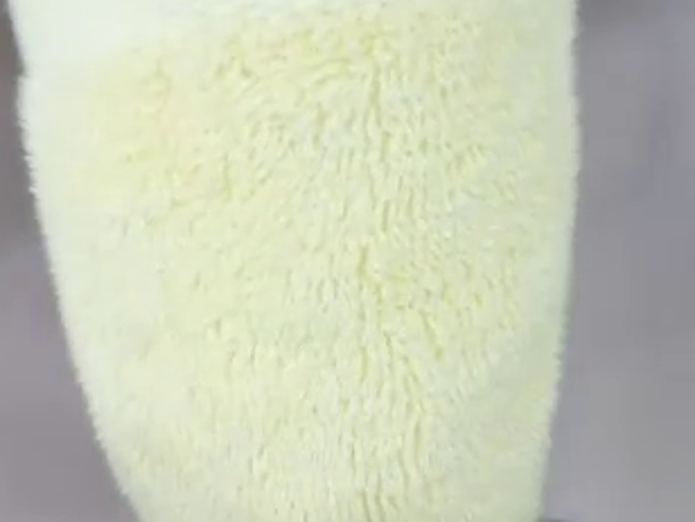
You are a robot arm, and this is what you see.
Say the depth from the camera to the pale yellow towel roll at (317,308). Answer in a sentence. The camera is 8 cm from the pale yellow towel roll at (317,308).
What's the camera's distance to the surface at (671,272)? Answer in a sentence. The surface at (671,272) sits about 28 cm away.
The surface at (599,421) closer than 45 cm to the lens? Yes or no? yes
